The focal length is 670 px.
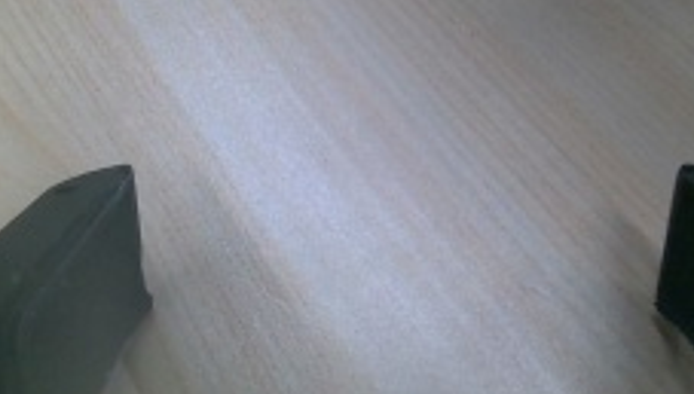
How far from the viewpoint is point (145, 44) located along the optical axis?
0.411 ft

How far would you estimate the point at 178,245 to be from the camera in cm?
10.7

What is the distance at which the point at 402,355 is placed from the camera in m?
0.099

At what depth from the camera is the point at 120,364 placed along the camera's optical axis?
10.0 cm

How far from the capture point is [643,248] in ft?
0.348

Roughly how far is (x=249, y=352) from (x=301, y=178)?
1.17 inches

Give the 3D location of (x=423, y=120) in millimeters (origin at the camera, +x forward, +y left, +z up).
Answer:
(117, -13, 14)

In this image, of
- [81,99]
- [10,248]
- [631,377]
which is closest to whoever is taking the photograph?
[10,248]

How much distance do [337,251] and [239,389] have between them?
2.5cm

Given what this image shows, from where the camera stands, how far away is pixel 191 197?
0.111m

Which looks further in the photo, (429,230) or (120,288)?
(429,230)

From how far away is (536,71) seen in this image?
0.398 feet

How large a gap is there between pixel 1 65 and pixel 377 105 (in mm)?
71

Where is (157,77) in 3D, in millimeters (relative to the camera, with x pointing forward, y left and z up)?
(122, 35, 22)

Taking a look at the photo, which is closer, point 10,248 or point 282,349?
point 10,248

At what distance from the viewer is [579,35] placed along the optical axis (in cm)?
12.5

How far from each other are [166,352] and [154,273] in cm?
1.3

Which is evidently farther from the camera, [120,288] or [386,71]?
[386,71]

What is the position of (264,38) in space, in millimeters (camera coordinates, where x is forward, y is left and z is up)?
(126, 16, 30)

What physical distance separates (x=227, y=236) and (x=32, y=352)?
0.048m

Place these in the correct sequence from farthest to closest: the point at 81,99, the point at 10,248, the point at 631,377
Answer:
the point at 81,99 → the point at 631,377 → the point at 10,248

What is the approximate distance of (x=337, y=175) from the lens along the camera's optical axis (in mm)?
112

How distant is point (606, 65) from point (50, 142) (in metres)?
0.101
